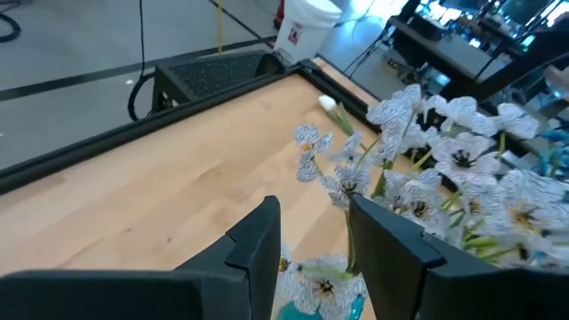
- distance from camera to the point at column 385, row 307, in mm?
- The camera is 77 mm from the point at column 385, row 307.
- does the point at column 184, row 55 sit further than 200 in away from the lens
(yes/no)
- No.
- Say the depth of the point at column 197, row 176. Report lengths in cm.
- Close to 46.1 cm.
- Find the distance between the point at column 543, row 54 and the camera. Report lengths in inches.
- The point at column 543, row 54 sits about 22.5 in away.
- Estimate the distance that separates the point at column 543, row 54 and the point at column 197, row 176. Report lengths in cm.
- Around 70.8 cm.
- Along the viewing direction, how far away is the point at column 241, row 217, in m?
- About 0.445 m from the camera.
